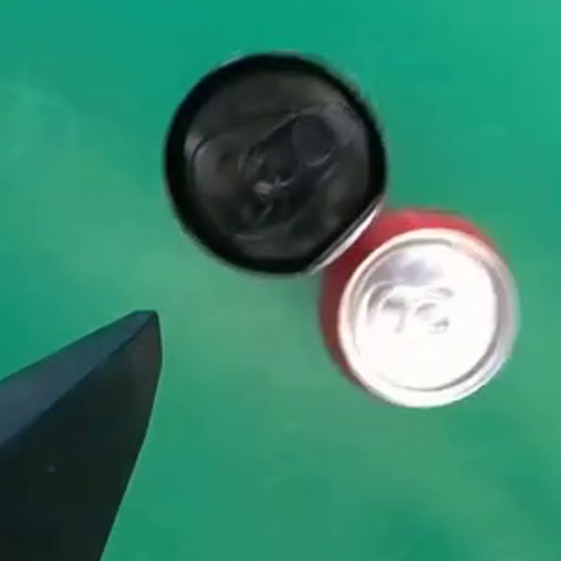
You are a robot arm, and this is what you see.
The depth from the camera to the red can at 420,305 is 190 millimetres.
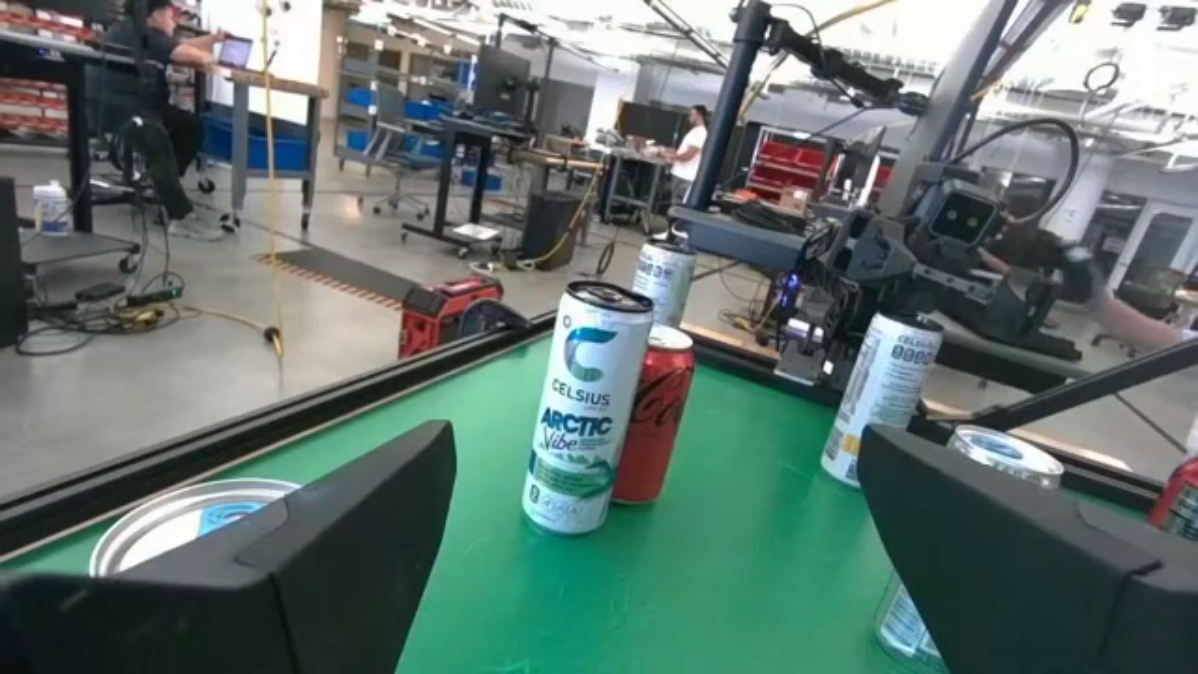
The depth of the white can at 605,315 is 334 millimetres.
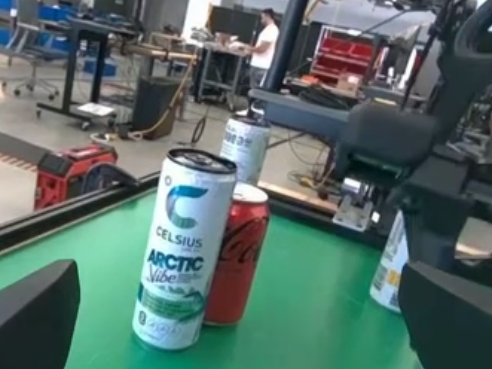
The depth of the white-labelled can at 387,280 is 533 millimetres.
